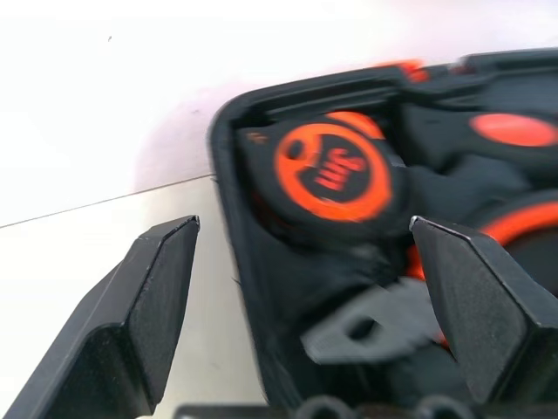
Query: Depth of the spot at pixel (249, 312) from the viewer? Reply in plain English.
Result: Relative to the camera, the spot at pixel (249, 312) sits at a depth of 10.6 centimetres.
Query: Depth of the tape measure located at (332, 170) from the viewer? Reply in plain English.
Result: Relative to the camera, the tape measure located at (332, 170) sits at a depth of 13.8 centimetres.
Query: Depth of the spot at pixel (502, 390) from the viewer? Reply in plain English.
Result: Relative to the camera, the spot at pixel (502, 390) sits at a depth of 6.4 centimetres.
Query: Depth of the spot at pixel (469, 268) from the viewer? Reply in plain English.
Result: Relative to the camera, the spot at pixel (469, 268) sits at a depth of 7.5 centimetres.
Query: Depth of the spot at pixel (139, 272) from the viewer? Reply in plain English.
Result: Relative to the camera, the spot at pixel (139, 272) sits at a depth of 6.8 centimetres.
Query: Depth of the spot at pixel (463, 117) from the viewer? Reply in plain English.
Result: Relative to the camera, the spot at pixel (463, 117) sits at a depth of 16.1 centimetres.
